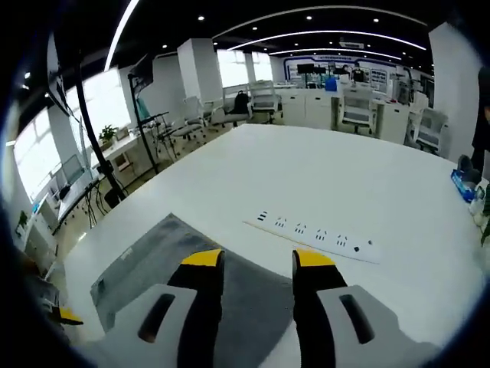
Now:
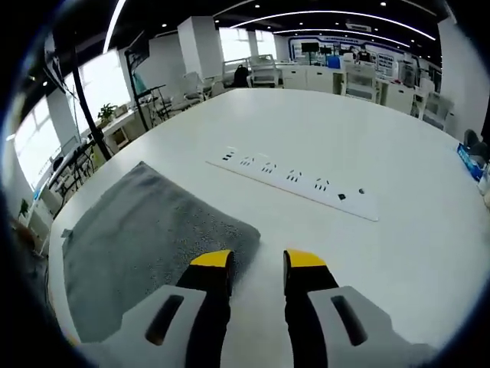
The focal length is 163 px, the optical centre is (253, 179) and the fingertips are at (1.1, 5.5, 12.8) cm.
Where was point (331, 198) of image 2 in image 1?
[348, 251]
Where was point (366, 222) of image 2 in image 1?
[371, 266]
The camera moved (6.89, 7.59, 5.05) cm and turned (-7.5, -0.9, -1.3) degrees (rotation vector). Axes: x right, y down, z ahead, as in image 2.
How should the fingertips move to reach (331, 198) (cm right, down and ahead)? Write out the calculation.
Same point in image 1: (348, 251)
Lens distortion: too large to triangulate
Depth ≈ 19.3 cm
Right of the camera ≈ 10.1 cm
Down from the camera ≈ 2.5 cm
From the fingertips = (right, down, depth) - fingertips = (10.1, 2.5, 19.3) - (1.1, 5.5, 12.8) = (9.0, -3.0, 6.5) cm
Would the fingertips close on that exact spot? no
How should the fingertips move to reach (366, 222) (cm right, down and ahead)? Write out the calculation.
Same point in image 1: (371, 266)
Lens distortion: too large to triangulate
Depth ≈ 15.5 cm
Right of the camera ≈ 13.5 cm
Down from the camera ≈ 5.1 cm
From the fingertips = (right, down, depth) - fingertips = (13.5, 5.1, 15.5) - (1.1, 5.5, 12.8) = (12.4, -0.4, 2.7) cm
Would the fingertips close on that exact spot? no
